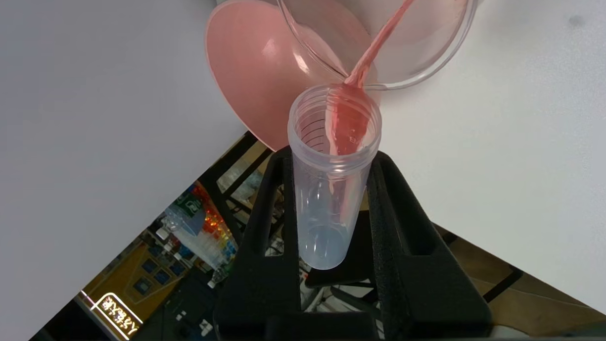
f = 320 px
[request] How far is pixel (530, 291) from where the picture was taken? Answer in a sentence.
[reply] In camera coordinates, pixel (530, 291) has a depth of 1.670 m.
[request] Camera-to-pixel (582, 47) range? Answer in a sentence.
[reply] Along the camera's viewing axis, pixel (582, 47) is 0.171 m out.
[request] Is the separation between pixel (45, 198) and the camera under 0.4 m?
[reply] Yes
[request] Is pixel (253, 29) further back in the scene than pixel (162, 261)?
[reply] No
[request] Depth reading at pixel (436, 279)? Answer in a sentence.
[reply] The distance from the camera to pixel (436, 279) is 0.069 m.
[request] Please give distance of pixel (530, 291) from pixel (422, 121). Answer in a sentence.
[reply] The straight-line distance between pixel (530, 291) and pixel (422, 121) is 1.906 m.
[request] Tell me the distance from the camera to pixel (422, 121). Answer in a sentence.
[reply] The camera depth at pixel (422, 121) is 0.275 m.
